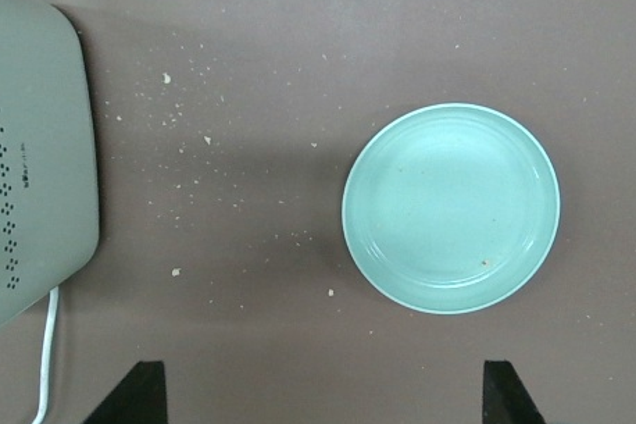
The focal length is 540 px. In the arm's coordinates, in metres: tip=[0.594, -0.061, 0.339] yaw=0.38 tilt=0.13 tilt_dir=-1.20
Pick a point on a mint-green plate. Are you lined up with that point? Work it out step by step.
Mint-green plate: pixel (453, 189)
Where the gripper would land: (349, 154)
Offset right in the picture ≈ 0.096 m
Offset up in the picture ≈ -0.035 m
Picture right, in the arm's axes = (cos(yaw), sin(yaw)) = (cos(0.38), sin(0.38)) = (0.929, 0.371)
Picture up, in the arm's axes = (-sin(yaw), cos(yaw)) = (-0.371, 0.929)
Move = offset right × picture right + offset up × picture up = 0.096 × (0.929, 0.371) + (-0.035) × (-0.371, 0.929) = (0.102, 0.003) m
New position = tip + move = (0.594, -0.061) + (0.102, 0.003) = (0.696, -0.058) m
Length of the move = √(0.102² + 0.003²) = 0.102 m
Lined up (within 0.02 m)? 0.102 ≥ 0.02, so no
